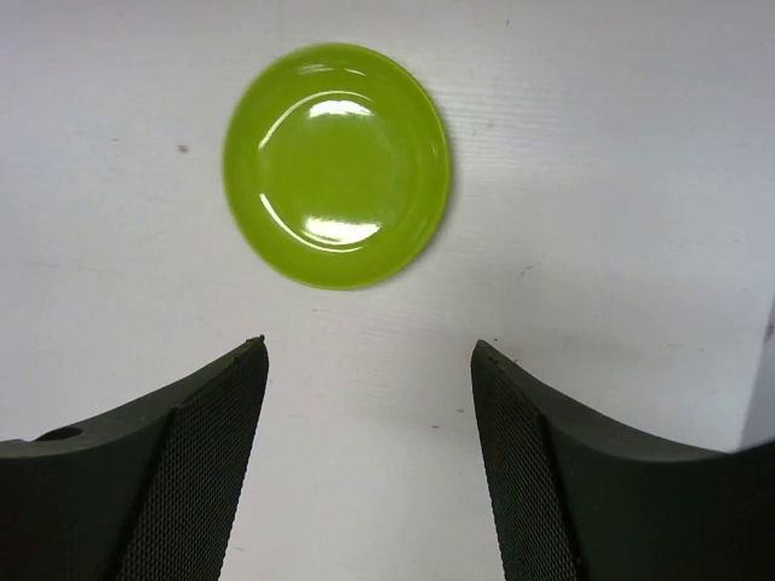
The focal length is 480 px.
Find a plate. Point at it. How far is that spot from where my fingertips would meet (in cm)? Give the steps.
Where the fingertips would meet: pixel (367, 350), depth: about 14.9 cm
Plate: pixel (337, 150), depth: about 30.8 cm
Ahead = object depth - fingertip depth = 30.8 - 14.9 = 15.9 cm
Right of the fingertips: about -2.7 cm
Down from the fingertips: about -11.2 cm
Straight-line distance = sqrt(ahead^2 + right^2 + down^2) = sqrt(15.9^2 + (-2.7)^2 + (-11.2)^2) = 19.6 cm
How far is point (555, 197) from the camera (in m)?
0.289
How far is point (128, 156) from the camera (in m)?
0.347
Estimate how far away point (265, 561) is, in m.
0.396
